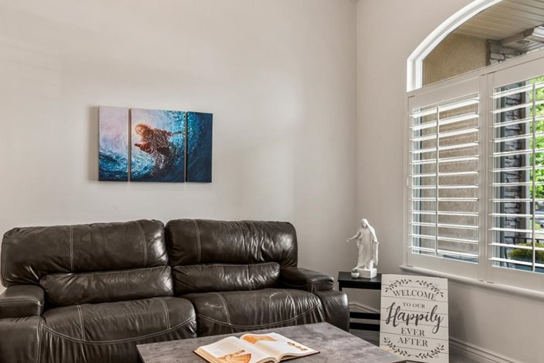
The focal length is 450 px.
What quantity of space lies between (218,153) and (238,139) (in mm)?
236

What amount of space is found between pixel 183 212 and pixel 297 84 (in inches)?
64.8

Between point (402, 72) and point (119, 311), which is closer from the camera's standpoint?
point (119, 311)

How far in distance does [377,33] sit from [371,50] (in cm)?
15

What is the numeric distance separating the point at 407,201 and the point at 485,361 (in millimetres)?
1363

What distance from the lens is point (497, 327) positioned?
10.4 feet

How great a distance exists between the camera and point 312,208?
4397 millimetres

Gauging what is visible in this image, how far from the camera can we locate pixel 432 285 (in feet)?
11.0

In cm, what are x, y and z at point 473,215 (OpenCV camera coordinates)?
(143, 25, 340)

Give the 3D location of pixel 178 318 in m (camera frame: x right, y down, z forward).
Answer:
(-0.57, 0.83, 2.65)

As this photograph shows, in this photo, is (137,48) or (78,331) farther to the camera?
(137,48)

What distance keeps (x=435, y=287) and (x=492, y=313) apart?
0.39 metres

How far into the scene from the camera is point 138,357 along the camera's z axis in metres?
1.95

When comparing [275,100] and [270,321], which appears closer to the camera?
[270,321]

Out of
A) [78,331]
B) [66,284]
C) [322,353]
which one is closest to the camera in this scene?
[322,353]

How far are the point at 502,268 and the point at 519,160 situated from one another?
72cm

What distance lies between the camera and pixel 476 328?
3.33 meters

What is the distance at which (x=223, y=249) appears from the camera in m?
3.43

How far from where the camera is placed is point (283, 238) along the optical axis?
12.2 ft

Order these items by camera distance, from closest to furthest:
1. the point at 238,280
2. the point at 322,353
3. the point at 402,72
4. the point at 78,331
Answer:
1. the point at 322,353
2. the point at 78,331
3. the point at 238,280
4. the point at 402,72

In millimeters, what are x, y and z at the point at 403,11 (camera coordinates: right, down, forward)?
(1111, -1444, 4106)

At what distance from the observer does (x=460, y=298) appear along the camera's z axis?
3469 millimetres

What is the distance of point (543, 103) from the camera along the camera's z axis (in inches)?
116
